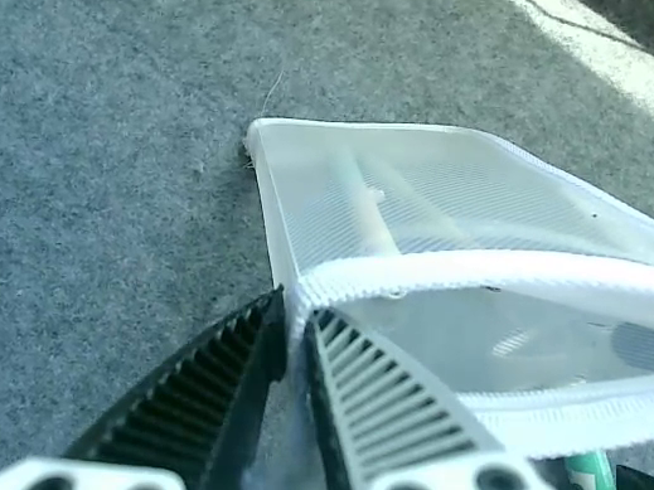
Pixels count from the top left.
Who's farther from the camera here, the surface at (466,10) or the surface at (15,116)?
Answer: surface at (466,10)
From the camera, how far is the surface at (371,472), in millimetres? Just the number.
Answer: 84
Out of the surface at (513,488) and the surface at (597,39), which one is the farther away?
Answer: surface at (597,39)
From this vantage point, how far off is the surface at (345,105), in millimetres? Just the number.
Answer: 325
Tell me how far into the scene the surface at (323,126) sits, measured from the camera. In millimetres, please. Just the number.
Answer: 311
